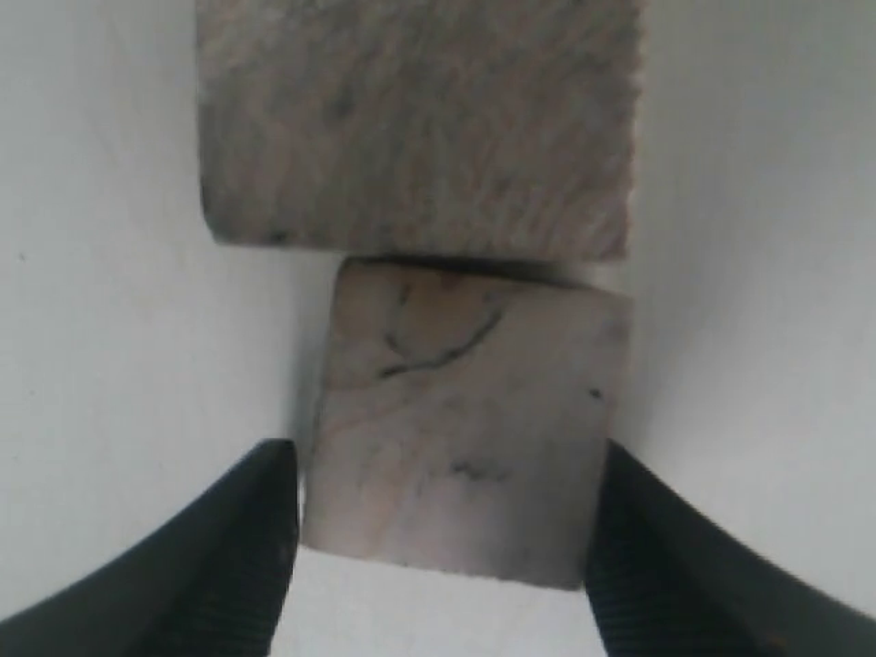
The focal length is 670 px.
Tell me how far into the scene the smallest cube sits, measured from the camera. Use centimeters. Approximately 8.3 cm
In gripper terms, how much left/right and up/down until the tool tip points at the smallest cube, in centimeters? 0.4 cm right; 3.0 cm up
